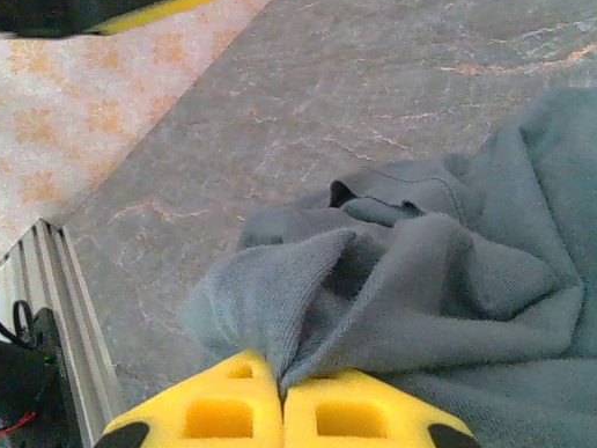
the depth at point column 71, row 355?
Approximately 452 millimeters
Can you tell me whether point column 419, row 65 or point column 53, row 225 is closer to the camera?
Point column 419, row 65
Estimate the true distance between point column 419, row 65 and point column 53, row 225.
Approximately 588 millimeters
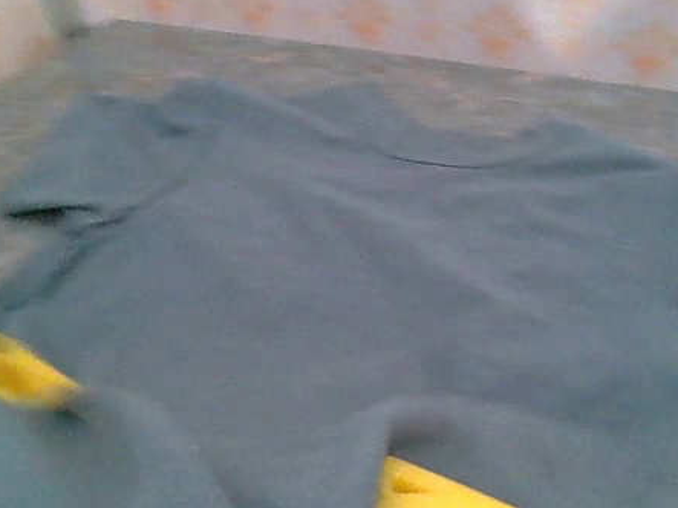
the depth at point column 626, row 259?
Approximately 391 millimeters
Can you tell me whether point column 147, row 20 or point column 516, row 276 is closer to the camera?
Point column 516, row 276
Estimate the true distance between point column 147, row 20 and point column 521, row 263.
Approximately 609 millimeters
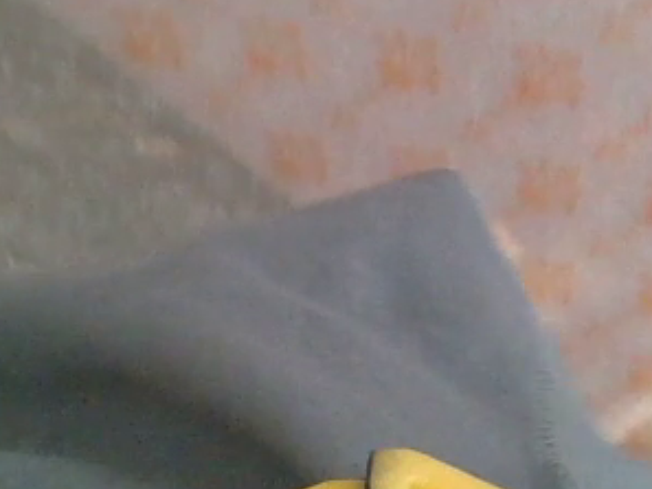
the depth at point column 593, row 139?
Approximately 595 millimeters
Can you tell me whether point column 536, row 259 or point column 25, row 433 is closer to the camera?
Point column 25, row 433
Estimate the true distance between point column 25, row 433 and point column 593, row 139.
Approximately 453 millimeters
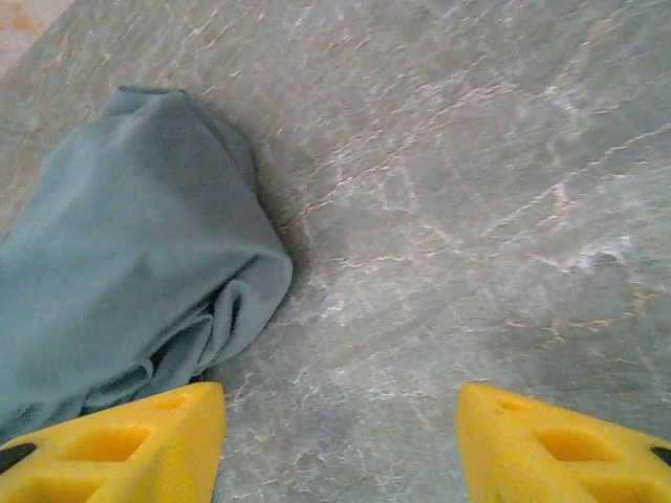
the depth at point column 572, row 228?
Approximately 171 millimeters
Can you tell me whether point column 343, row 220 or point column 484, row 48 is closer to the camera?
Point column 484, row 48
Estimate the true distance between point column 484, row 48 and point column 211, row 75.
Approximately 207 millimeters
